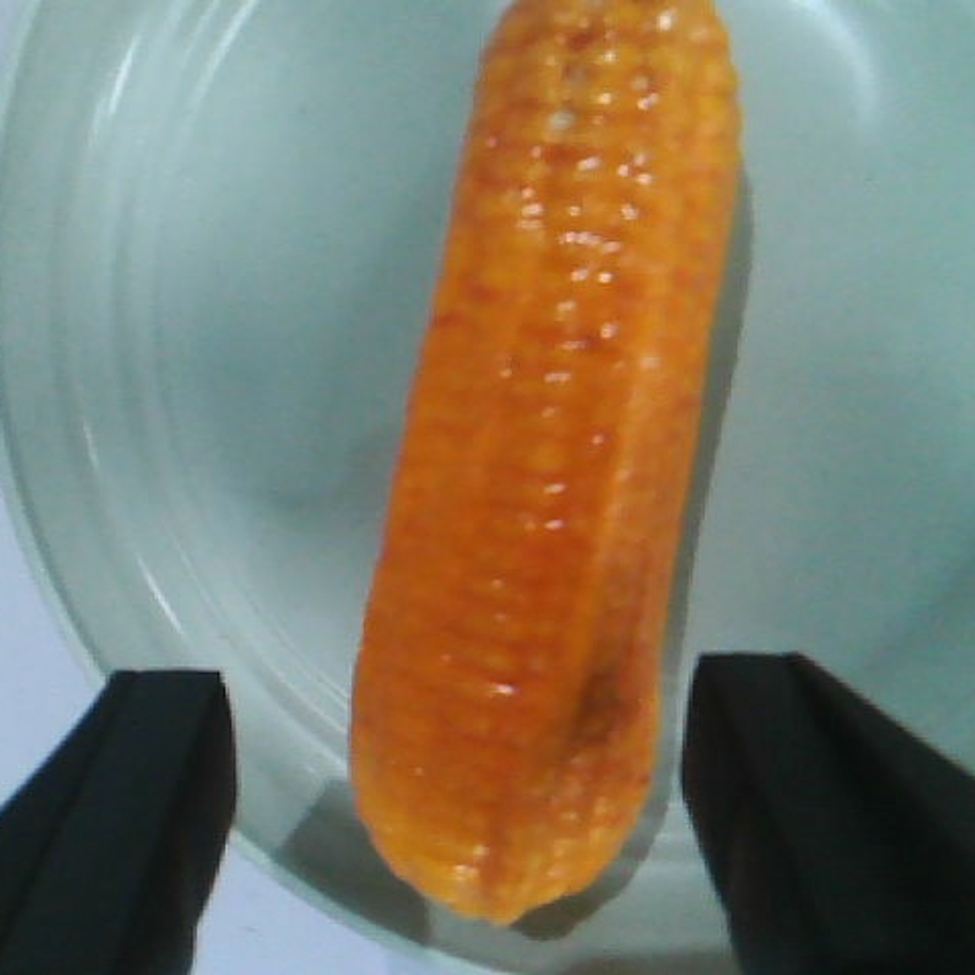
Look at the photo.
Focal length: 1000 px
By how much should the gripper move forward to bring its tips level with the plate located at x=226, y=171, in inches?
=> 3.2 inches.
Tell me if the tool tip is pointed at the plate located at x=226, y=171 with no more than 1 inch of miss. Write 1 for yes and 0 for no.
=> 0
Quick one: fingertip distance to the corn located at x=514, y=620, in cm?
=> 1.6 centimetres.
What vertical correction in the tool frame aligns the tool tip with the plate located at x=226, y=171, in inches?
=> 2.3 inches up.
